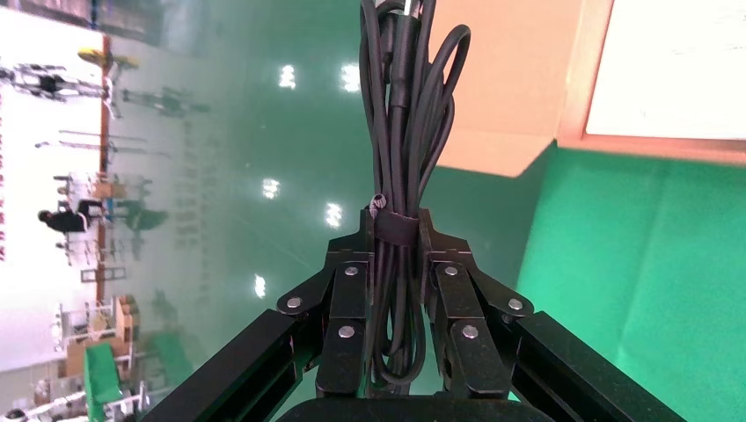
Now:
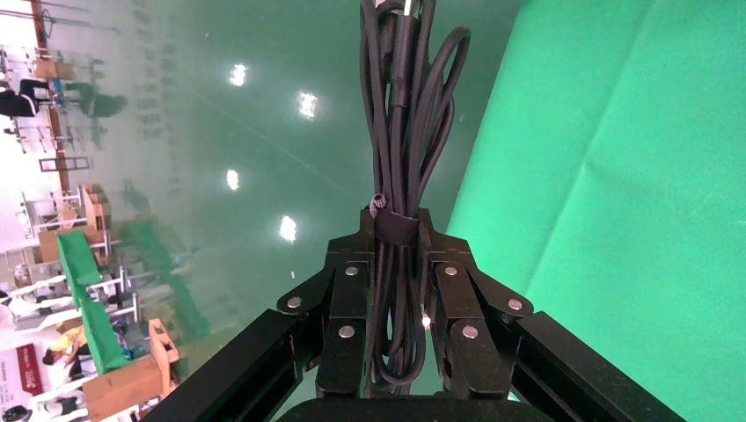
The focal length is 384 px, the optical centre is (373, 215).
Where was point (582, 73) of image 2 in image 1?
[602, 258]
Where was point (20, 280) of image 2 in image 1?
[40, 397]
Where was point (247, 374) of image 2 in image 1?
on the gripper
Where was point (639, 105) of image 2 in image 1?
[661, 293]
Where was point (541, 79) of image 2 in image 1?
[564, 260]
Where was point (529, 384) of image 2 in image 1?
on the gripper
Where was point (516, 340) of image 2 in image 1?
on the gripper
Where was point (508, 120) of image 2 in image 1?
[536, 293]
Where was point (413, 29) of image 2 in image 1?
on the gripper
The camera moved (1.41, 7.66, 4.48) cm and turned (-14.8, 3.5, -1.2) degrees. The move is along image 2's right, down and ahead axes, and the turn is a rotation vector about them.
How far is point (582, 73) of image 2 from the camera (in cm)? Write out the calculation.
Match in image 1: (602, 258)
Lens distortion: small
Without the rotation = (602, 258) rotated by (14.8, -3.5, 1.2) degrees = (572, 163)
Shift in y = 163 - 73 = 90 px
Pixels from centre = 163 - 215 = -52 px
Depth = (focal length * move down - pixels from centre * move ahead) / shift = (384 * 7.66 - (-52) * 4.48) / 90 = (2941.44 - (-232.96)) / 90 = 3174.4 / 90 = 35.3 cm
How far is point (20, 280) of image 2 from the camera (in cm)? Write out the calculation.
Match in image 1: (40, 397)
Lens distortion: small
Without the rotation = (40, 397) rotated by (14.8, -3.5, 1.2) degrees = (24, 286)
Shift in y = 286 - 280 = 6 px, too small to triangulate
Estimated depth: about 340.4 cm
